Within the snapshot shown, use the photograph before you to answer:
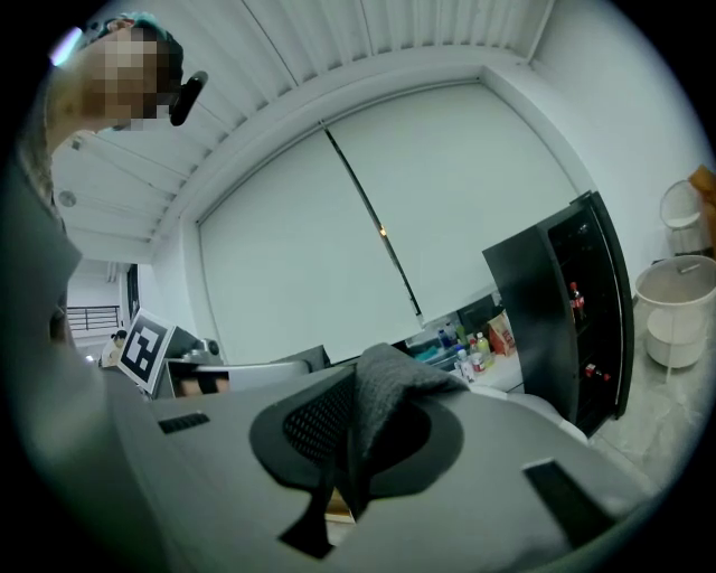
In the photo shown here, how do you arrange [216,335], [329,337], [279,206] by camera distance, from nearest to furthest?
[329,337], [279,206], [216,335]

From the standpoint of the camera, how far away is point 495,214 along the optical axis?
847 millimetres

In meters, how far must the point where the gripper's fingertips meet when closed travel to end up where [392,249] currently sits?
0.951

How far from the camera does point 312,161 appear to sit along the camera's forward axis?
1129 millimetres

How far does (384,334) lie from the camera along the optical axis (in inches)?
38.78

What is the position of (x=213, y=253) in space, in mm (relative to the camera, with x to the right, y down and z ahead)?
(-1440, -308, 1356)

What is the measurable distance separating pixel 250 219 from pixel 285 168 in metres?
0.530

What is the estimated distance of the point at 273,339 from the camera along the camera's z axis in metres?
1.159

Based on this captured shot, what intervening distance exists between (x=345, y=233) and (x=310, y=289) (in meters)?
0.432

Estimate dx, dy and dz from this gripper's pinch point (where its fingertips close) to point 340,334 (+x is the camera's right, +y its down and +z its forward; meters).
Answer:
(-0.106, 0.262, 0.937)

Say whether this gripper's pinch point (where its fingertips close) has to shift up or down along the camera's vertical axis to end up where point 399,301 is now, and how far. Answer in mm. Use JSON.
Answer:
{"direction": "down", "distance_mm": 48}

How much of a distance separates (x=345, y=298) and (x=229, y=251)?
1.168 metres

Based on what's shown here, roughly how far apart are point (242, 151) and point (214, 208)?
0.699m

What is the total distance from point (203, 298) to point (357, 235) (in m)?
1.605

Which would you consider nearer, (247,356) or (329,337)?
(329,337)

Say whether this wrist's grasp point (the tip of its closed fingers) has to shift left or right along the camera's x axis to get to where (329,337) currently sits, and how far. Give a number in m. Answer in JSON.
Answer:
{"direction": "left", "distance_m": 0.181}

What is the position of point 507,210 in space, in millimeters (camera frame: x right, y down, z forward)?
(958, -474, 826)

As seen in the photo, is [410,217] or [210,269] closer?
[410,217]

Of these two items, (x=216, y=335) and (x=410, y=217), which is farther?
(x=216, y=335)

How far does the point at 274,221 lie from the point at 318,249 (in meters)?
0.466

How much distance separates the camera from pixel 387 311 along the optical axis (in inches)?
38.76

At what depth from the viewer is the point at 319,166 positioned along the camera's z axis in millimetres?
1114

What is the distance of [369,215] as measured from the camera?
1.022 m

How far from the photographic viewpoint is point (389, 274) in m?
0.987

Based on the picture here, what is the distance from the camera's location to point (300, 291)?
1.112 m

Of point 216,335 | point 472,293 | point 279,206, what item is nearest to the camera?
point 472,293

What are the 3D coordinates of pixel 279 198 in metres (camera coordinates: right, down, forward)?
(-0.628, -0.680, 1.181)
